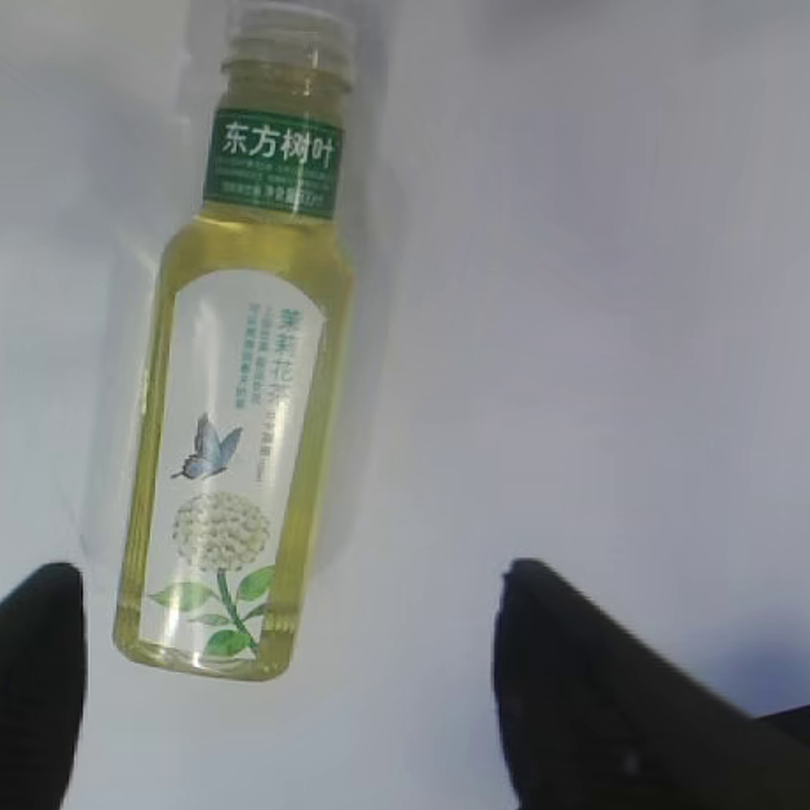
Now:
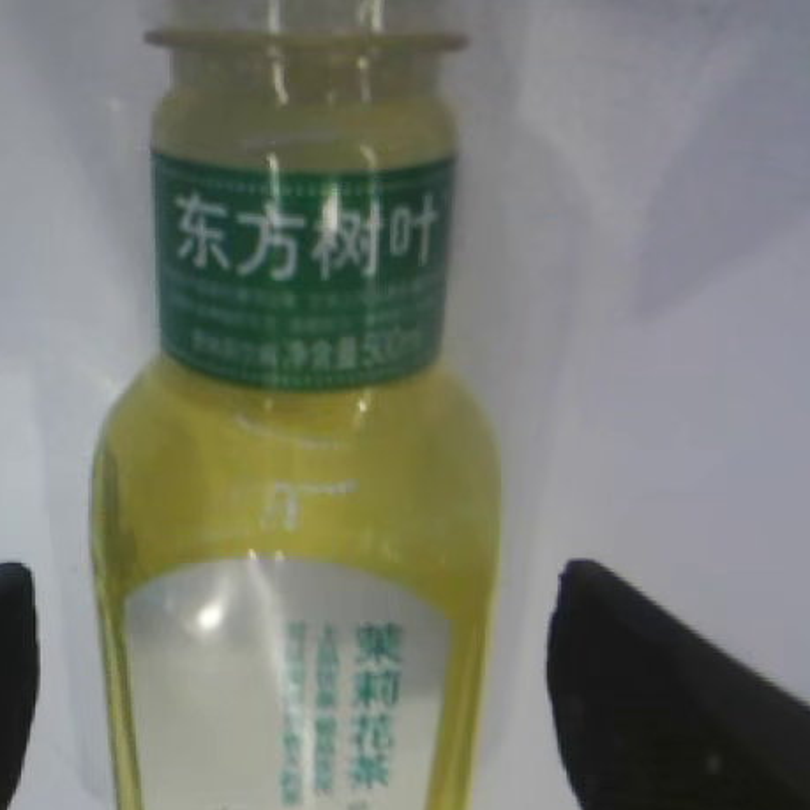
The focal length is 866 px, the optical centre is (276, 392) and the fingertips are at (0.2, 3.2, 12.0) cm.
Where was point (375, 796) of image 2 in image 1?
[279, 409]
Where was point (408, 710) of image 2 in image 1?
[300, 360]
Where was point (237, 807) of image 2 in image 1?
[212, 409]
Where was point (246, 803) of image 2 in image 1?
[217, 406]
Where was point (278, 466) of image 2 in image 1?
[254, 237]
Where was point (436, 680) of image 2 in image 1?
[314, 350]
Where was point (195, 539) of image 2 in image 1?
[213, 263]
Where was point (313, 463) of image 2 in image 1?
[270, 238]
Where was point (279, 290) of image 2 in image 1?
[265, 162]
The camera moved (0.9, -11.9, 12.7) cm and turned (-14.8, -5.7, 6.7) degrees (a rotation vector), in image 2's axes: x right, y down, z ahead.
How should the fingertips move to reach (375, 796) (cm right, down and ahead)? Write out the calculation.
In image 1: (279, 409)
Lens distortion: small
With the camera's turn undone = (279, 409) rotated by (14.8, 5.7, -6.7) degrees = (356, 175)
Disparity in y = 175 - 796 = -621 px
Pixels from centre = 175 - 392 = -217 px
Depth = (focal length · move down - pixels from centre · move ahead) / disparity = (866 · (-11.9) - (-217) · 12.7) / (-621) = (-10305.4 - (-2755.9)) / (-621) = -7549.5 / (-621) = 12.2 cm
Right of the camera = (x - centre x) · depth / focal length = (375 - 276) · 12.2 / 866 = 1.4 cm
Down from the camera = (y - centre y) · depth / focal length = (796 - 392) · 12.2 / 866 = 5.7 cm
Offset = (right, down, depth) - fingertips = (1.4, 5.7, 12.2) - (0.2, 3.2, 12.0) = (1.2, 2.5, 0.2) cm
Would closing now pinch that exact spot? no
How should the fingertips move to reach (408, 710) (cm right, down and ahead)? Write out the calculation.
In image 1: (300, 360)
Lens distortion: small
With the camera's turn undone = (300, 360) rotated by (14.8, 5.7, -6.7) degrees = (372, 120)
Disparity in y = 120 - 710 = -590 px
Pixels from centre = 120 - 392 = -272 px
Depth = (focal length · move down - pixels from centre · move ahead) / disparity = (866 · (-11.9) - (-272) · 12.7) / (-590) = (-10305.4 - (-3454.4)) / (-590) = -6851 / (-590) = 11.6 cm
Right of the camera = (x - centre x) · depth / focal length = (408 - 276) · 11.6 / 866 = 1.8 cm
Down from the camera = (y - centre y) · depth / focal length = (710 - 392) · 11.6 / 866 = 4.3 cm
Offset = (right, down, depth) - fingertips = (1.8, 4.3, 11.6) - (0.2, 3.2, 12.0) = (1.6, 1.1, -0.4) cm
Would closing now pinch that exact spot? yes
